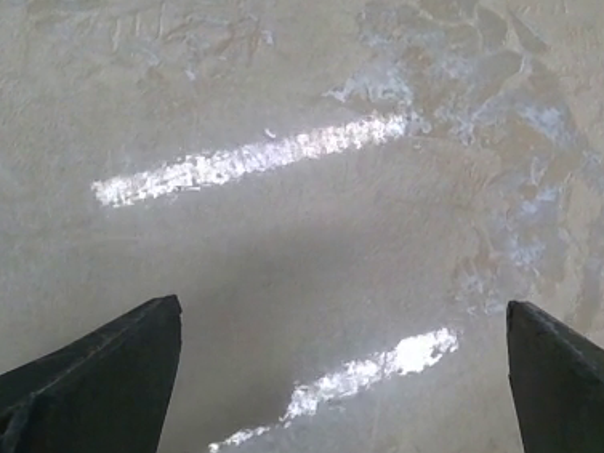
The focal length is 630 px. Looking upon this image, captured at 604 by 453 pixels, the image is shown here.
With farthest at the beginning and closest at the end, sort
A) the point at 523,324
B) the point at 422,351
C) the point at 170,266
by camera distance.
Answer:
1. the point at 422,351
2. the point at 170,266
3. the point at 523,324

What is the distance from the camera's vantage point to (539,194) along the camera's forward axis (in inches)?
9.69

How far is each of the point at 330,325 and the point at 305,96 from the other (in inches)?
3.14

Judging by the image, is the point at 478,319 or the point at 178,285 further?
the point at 478,319

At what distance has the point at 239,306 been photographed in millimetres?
207

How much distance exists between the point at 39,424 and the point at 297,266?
13.0 centimetres

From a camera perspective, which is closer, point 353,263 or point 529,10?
point 353,263

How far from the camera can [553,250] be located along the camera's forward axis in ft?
0.809

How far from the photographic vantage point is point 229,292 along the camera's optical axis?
20.6cm

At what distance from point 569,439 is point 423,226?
5.35 inches

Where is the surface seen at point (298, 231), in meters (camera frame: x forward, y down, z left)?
(0.215, 0.002, 0.001)

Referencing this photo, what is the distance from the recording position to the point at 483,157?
0.239m

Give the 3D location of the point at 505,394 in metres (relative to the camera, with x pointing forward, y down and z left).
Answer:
(0.235, 0.065, -0.078)

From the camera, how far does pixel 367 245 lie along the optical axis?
0.728 feet

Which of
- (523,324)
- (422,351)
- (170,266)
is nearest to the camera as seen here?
(523,324)

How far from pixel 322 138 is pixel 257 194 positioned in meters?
0.031

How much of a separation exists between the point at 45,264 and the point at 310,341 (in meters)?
0.085

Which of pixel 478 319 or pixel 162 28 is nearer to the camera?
pixel 162 28

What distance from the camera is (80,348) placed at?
0.114m

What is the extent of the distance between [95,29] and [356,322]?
0.417 ft

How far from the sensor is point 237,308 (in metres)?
0.207

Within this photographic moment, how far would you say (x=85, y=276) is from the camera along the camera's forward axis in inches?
7.65

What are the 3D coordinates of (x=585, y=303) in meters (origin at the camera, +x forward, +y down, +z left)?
(0.250, 0.032, -0.118)
